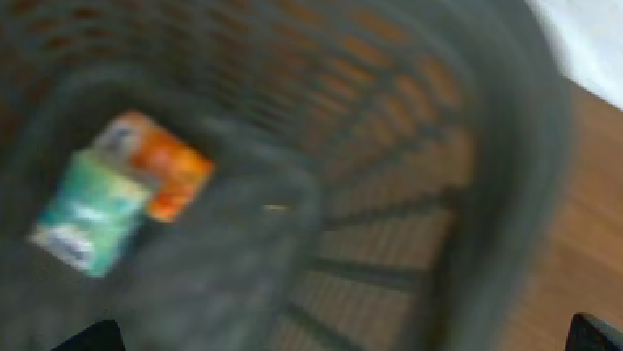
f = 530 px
The camera sees point 599,261 at a depth of 0.465 metres.
Of the two, point 217,67 and the basket at 510,144, the farther is point 217,67.
The actual distance between the basket at 510,144 and point 237,107 is close to 0.245 metres.
Of point 526,330 and point 186,148, the one nearer the lens is point 186,148.
The camera sees point 518,97 at a depth of 0.173 metres.
The z-distance from the camera to point 237,107 is 0.386 metres.
